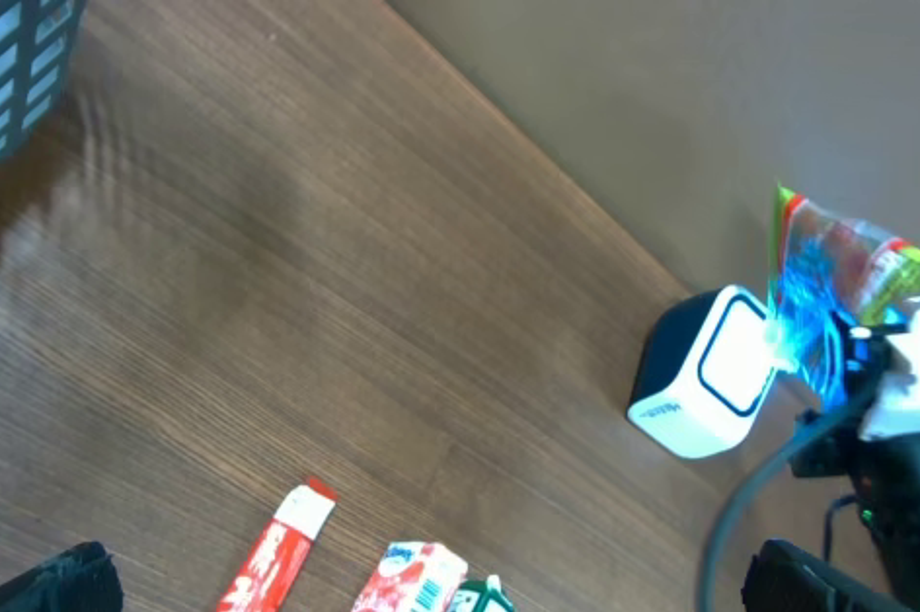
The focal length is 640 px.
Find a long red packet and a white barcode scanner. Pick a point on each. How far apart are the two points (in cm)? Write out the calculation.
Long red packet: at (250, 603), depth ≈ 32.8 cm
White barcode scanner: at (704, 367), depth ≈ 48.8 cm
Difference across the image ≈ 32.6 cm
Depth difference = 48.8 − 32.8 = 16.0 cm
Distance = √(difference across the image² + depth difference²) = √(32.6² + 16.0²) = 36.3 cm
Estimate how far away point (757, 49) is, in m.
0.429
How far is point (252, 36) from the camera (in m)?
0.430
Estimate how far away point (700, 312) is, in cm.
50.4
